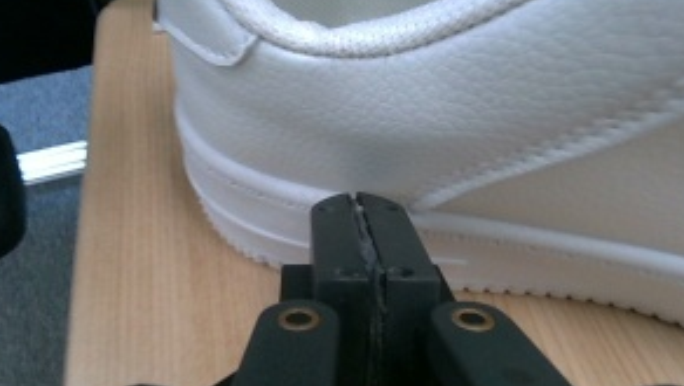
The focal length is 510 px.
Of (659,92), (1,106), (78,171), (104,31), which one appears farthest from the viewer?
(1,106)

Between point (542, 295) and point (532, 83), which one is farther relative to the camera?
point (542, 295)

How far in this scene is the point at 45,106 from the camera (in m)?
1.204

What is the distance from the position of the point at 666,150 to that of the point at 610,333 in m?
0.063

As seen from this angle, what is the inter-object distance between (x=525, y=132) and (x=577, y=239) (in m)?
0.022

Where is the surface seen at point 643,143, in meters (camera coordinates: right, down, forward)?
(0.048, -0.008, 0.084)

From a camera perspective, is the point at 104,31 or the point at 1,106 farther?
the point at 1,106

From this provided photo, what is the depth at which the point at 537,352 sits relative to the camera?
0.211ft

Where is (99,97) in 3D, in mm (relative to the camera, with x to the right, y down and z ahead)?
(-98, -39, 200)

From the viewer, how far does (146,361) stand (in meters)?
0.128

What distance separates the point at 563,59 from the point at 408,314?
0.043 m

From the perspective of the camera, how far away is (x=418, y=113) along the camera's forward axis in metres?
0.090

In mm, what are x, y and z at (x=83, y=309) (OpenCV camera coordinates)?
(-73, 33, 138)

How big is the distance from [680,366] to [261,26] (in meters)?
0.122

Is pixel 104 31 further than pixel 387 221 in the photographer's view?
Yes

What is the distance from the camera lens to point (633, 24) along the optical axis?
7.0 cm

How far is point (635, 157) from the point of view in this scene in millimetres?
87

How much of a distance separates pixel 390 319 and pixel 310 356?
17mm

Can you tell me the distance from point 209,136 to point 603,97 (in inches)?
3.20

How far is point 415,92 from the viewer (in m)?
0.087

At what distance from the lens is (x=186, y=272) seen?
5.69 inches

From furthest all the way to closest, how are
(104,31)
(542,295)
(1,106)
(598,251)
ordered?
(1,106)
(104,31)
(542,295)
(598,251)

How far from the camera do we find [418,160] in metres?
0.084
